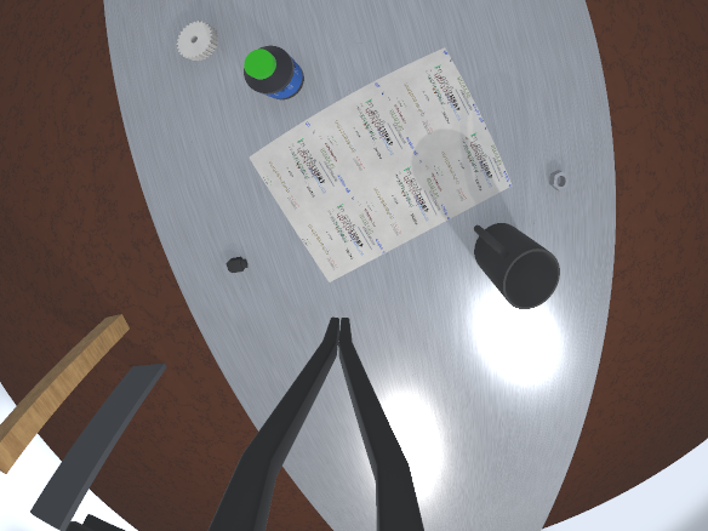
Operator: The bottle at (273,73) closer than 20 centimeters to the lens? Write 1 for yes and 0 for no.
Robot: 0
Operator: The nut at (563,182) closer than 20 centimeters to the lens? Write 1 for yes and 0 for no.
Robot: 0
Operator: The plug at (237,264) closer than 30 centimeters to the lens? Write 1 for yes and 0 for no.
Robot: 0
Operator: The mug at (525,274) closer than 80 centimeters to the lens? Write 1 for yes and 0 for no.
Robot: 1
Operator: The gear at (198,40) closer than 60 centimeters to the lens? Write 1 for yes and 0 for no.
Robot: 1
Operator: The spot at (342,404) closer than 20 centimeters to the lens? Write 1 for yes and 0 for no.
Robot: 0
